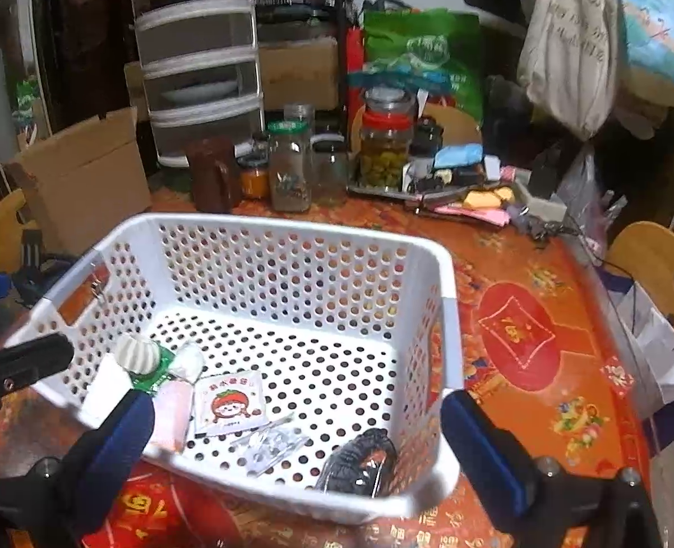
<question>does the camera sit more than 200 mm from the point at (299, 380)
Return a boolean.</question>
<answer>true</answer>
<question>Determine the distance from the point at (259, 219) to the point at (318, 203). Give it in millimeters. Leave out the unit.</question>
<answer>295</answer>
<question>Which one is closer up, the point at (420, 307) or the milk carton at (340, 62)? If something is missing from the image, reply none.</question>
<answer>none</answer>
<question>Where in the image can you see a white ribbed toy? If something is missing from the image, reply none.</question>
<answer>(137, 351)</answer>
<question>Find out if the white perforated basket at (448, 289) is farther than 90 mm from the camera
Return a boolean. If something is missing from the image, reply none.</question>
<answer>true</answer>
